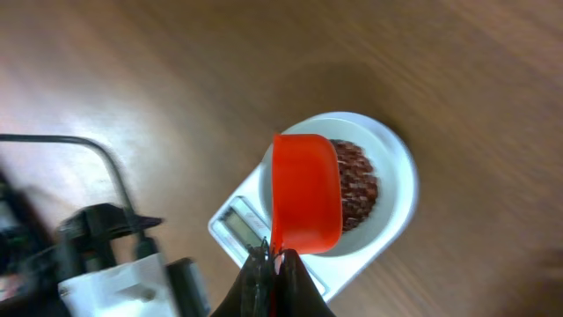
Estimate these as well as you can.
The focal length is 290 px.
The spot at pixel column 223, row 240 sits 34.0 cm from the camera.
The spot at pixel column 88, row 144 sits 42.3 cm from the camera.
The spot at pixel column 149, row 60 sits 41.1 cm from the camera.
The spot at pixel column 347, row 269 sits 29.5 cm from the camera.
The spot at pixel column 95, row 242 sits 20.0 cm from the camera.
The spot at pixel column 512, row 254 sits 27.9 cm from the camera.
